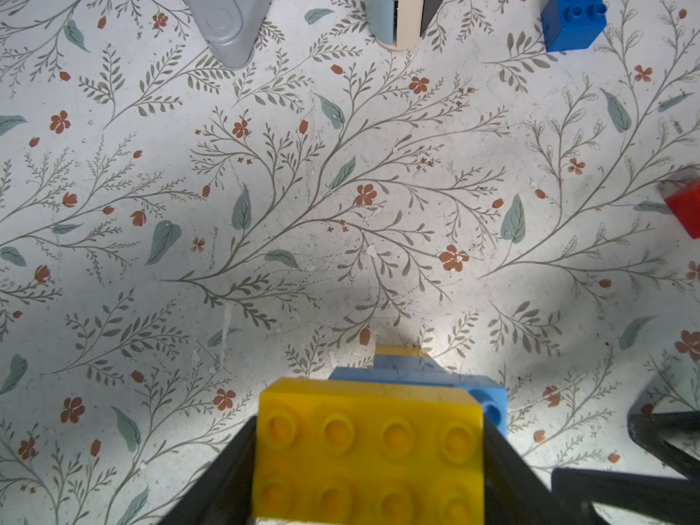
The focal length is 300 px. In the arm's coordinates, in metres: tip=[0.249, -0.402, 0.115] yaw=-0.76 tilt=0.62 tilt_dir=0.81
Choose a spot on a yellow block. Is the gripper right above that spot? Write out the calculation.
Yellow block: at (368, 446)
Spot straight below the gripper: (363, 429)
Gap right in the picture ≈ 0.001 m
Gap up in the picture ≈ 0.001 m
Picture right, in the arm's axes = (cos(yaw), sin(yaw)) = (cos(-0.76), sin(-0.76)) = (0.725, -0.689)
Picture up, in the arm's axes = (-sin(yaw), cos(yaw)) = (0.689, 0.725)
Move = gap right · picture right + gap up · picture up = 0.001 · (0.725, -0.689) + 0.001 · (0.689, 0.725) = (0.001, 0.000) m
New position = tip + move = (0.249, -0.402) + (0.001, 0.000) = (0.250, -0.402) m
Length of the move = √(0.001² + 0.000²) = 0.001 m
Lined up (within 0.02 m)? 0.001 < 0.02, so yes
